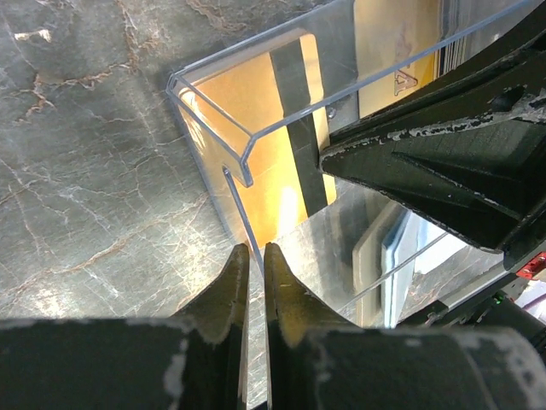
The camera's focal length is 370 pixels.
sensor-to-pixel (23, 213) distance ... 127 millimeters
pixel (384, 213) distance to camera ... 229 millimeters
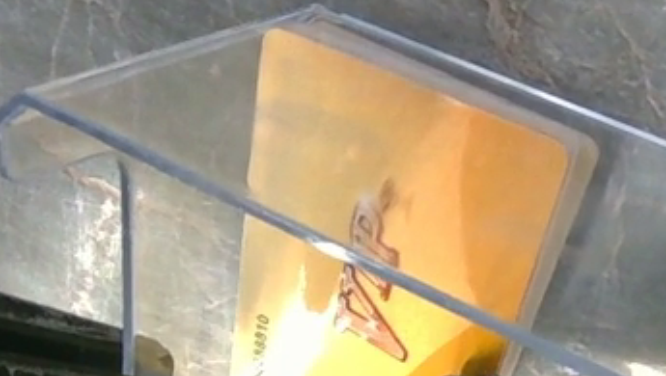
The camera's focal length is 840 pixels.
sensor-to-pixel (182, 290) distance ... 198 millimeters
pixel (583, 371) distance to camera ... 144 millimeters
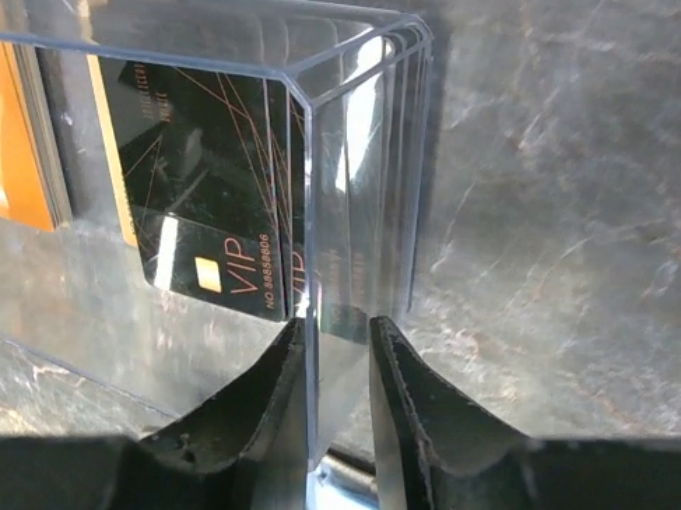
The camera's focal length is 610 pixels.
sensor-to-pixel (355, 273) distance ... 165 millimeters
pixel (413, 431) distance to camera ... 78 millimeters
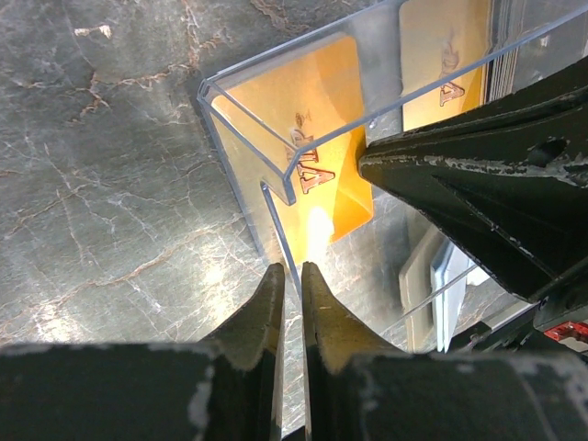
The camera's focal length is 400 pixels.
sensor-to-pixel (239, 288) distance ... 190 millimeters
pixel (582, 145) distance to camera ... 86 millimeters
